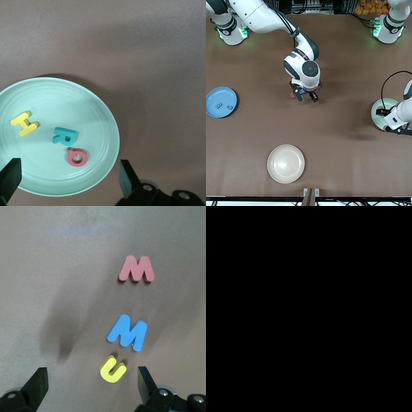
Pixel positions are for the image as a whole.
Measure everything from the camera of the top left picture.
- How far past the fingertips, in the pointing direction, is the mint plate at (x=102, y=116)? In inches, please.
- Something like 3.1 in.
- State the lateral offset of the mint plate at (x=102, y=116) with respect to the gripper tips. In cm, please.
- 4.1 cm to the right, roughly.
